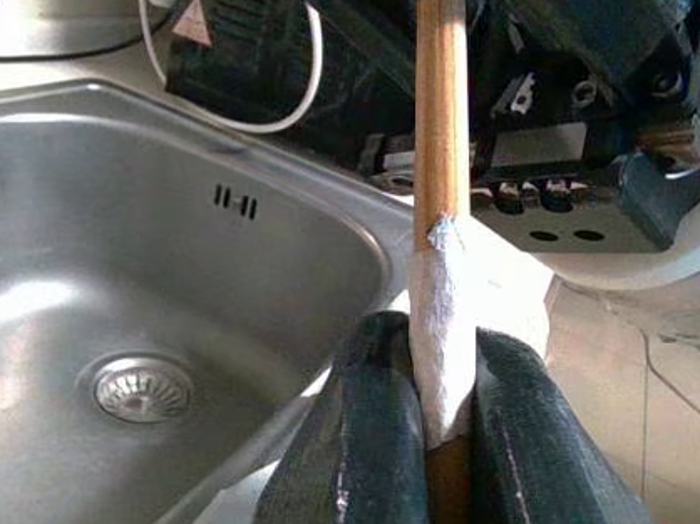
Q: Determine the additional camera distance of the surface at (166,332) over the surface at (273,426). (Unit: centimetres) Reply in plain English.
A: The gap is 27.8 centimeters.
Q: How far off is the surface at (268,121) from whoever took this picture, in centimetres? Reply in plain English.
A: Somewhere near 62.8 centimeters.
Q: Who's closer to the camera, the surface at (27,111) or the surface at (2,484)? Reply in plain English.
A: It looks like the surface at (2,484) is nearer.
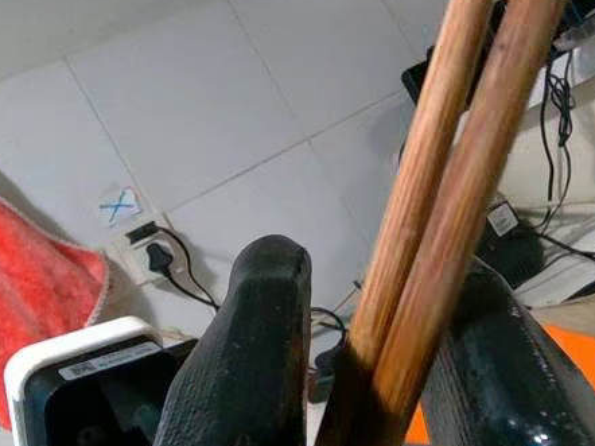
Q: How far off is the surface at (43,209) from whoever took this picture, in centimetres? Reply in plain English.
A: Somewhere near 85.5 centimeters.
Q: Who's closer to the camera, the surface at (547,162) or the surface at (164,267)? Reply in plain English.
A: It looks like the surface at (547,162) is nearer.
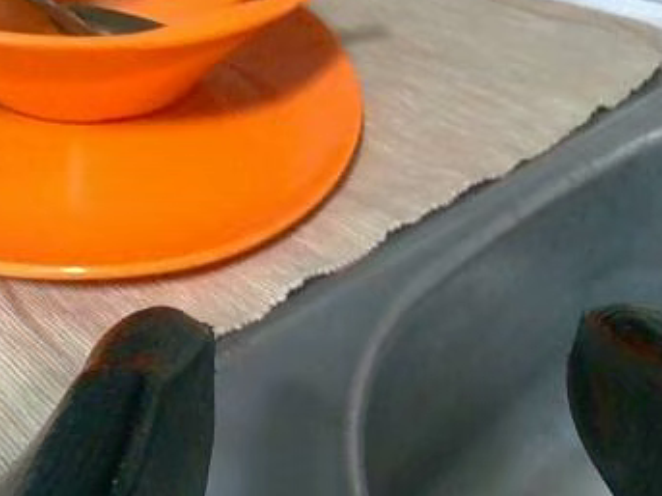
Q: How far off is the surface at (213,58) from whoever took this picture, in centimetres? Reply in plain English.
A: Somewhere near 26.9 centimeters.
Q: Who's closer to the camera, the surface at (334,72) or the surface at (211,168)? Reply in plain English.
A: It looks like the surface at (211,168) is nearer.
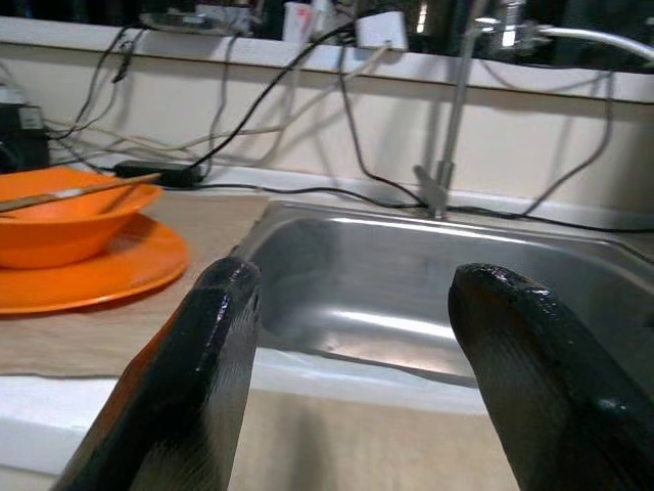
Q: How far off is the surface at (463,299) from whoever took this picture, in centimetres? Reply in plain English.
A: Somewhere near 9.7 centimeters.
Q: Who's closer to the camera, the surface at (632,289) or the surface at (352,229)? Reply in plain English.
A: It looks like the surface at (632,289) is nearer.
